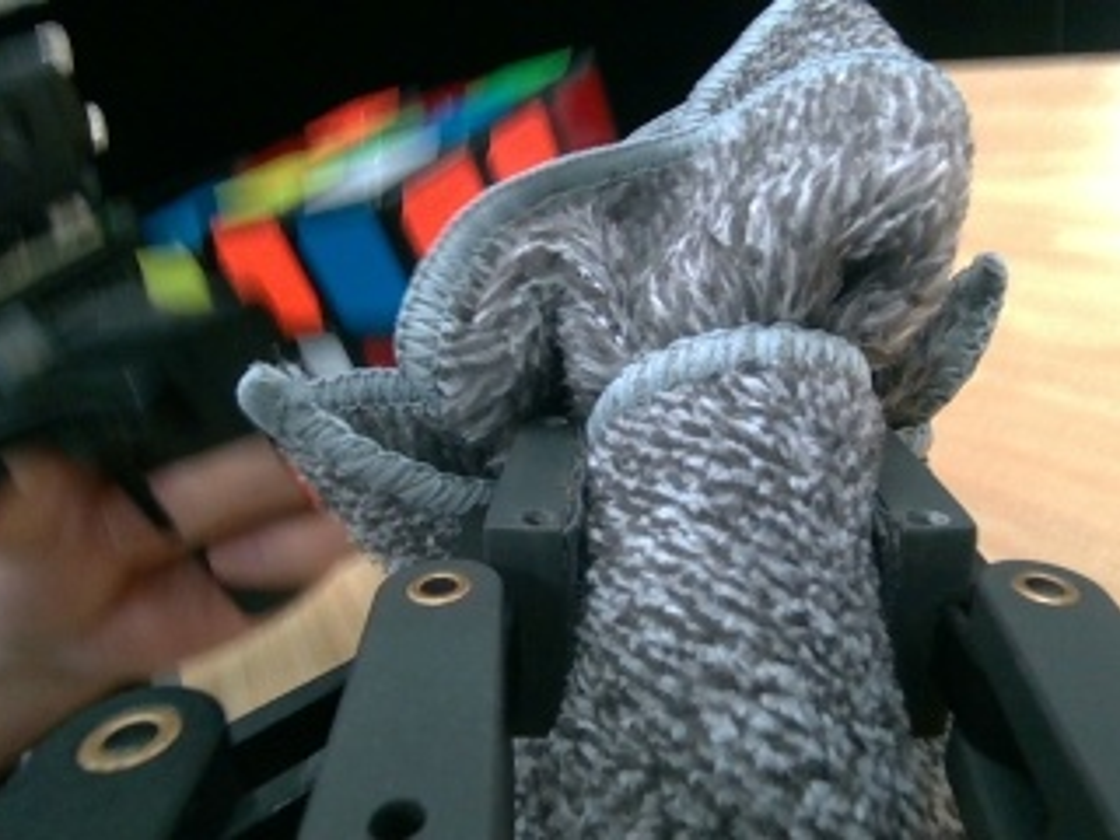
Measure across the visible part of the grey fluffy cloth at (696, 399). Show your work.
True span ≈ 7.8 cm
Edge pixels: (547, 169), (940, 774)
Apparent span = √((940 − 547)² + (774 − 169)²) = 721 px
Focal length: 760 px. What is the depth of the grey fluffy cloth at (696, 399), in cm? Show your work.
Distance from the camera = focal length × true span / apparent span = 760 × 7.8 / 721 = 8.2 cm
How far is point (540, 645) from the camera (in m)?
0.073
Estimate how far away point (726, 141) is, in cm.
9.1
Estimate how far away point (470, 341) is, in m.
0.090
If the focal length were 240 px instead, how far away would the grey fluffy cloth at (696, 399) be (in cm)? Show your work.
Distance from the camera = focal length × true span / apparent span = 240 × 7.8 / 721 = 2.6 cm
